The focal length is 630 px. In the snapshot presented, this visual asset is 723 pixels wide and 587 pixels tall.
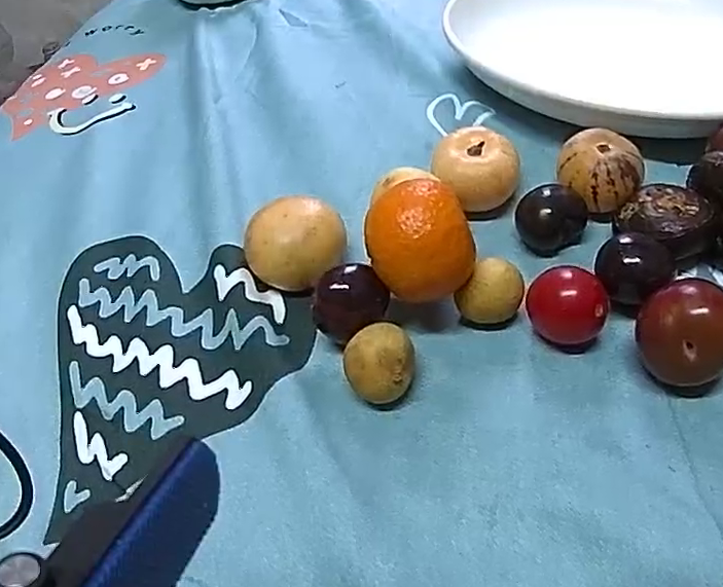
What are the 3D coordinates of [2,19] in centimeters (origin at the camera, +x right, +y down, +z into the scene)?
(-92.2, -64.4, 127.9)

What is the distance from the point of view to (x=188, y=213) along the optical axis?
0.329 m

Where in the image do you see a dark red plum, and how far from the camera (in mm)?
(687, 332), 197 mm

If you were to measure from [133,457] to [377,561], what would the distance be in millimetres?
104

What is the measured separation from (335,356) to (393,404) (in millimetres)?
33

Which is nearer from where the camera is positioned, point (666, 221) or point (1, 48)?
point (666, 221)

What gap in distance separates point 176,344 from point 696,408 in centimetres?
21.0

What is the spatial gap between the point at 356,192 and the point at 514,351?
0.127 metres

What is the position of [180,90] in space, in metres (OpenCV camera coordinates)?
(-0.137, -0.145, 0.436)

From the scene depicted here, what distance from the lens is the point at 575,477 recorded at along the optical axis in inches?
7.75

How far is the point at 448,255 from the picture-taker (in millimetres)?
229

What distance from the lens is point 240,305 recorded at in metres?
0.271

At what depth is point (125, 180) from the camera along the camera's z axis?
0.361 meters

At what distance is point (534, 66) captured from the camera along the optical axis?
0.384 meters

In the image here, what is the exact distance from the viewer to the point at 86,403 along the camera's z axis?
0.251m

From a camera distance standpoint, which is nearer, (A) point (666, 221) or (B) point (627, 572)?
(B) point (627, 572)

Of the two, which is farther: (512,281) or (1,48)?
(1,48)

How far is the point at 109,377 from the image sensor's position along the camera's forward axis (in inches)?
10.16

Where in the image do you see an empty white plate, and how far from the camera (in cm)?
(628, 44), 39.8 cm
